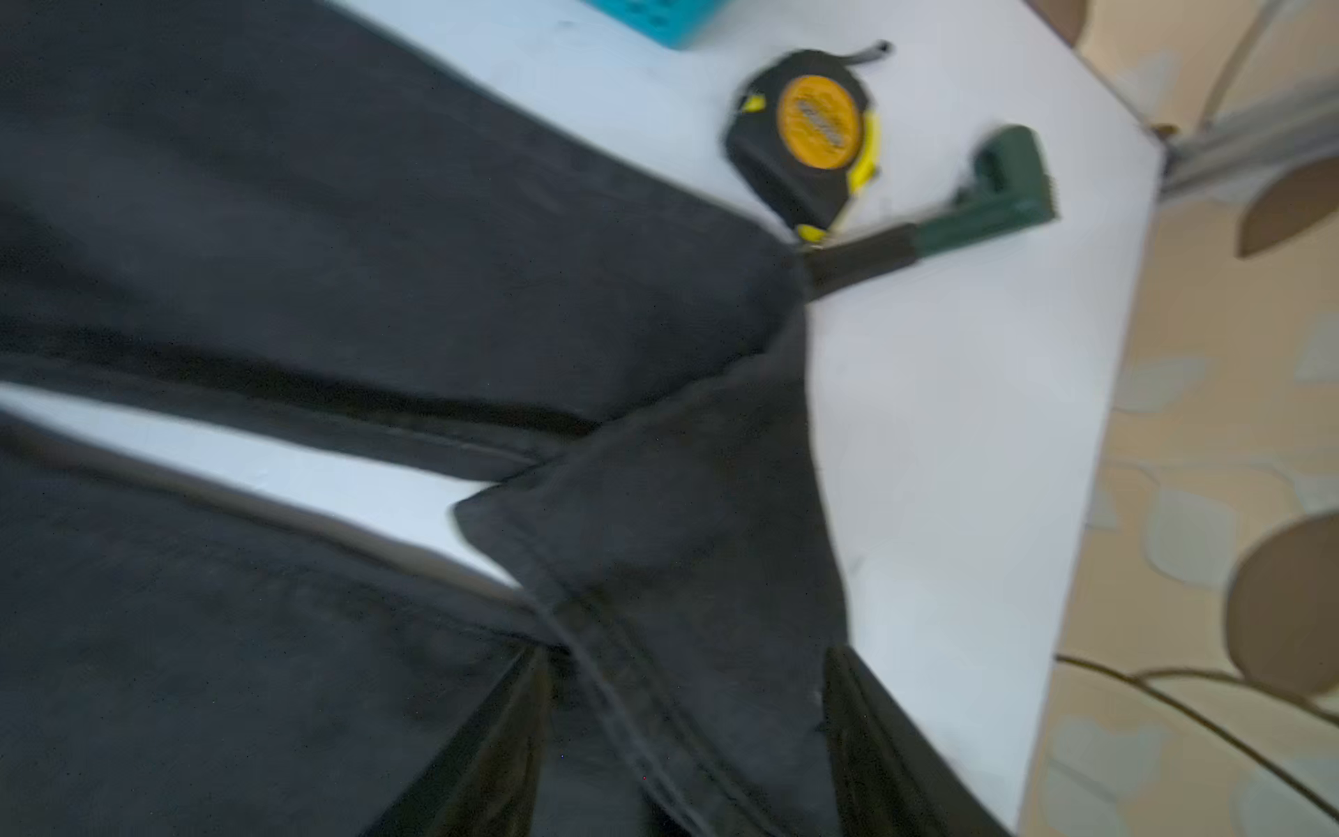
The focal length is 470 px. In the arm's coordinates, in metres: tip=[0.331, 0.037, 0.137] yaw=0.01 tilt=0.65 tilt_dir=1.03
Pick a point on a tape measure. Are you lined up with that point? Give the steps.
Tape measure: pixel (804, 138)
Where the gripper would land, going straight down: (572, 550)
Offset right in the picture ≈ 0.101 m
Offset up in the picture ≈ 0.179 m
Picture right, in the arm's axes = (cos(yaw), sin(yaw)) = (cos(0.01), sin(0.01)) = (1.000, 0.010)
Picture up, in the arm's axes = (-sin(yaw), cos(yaw)) = (-0.010, 1.000)
Move = offset right × picture right + offset up × picture up = 0.101 × (1.000, 0.010) + 0.179 × (-0.010, 1.000) = (0.099, 0.180) m
Goal = tip + move = (0.331, 0.037) + (0.099, 0.180) = (0.430, 0.217) m
Distance to move = √(0.099² + 0.180²) = 0.205 m
Lined up (within 0.02 m)? 0.205 ≥ 0.02, so no
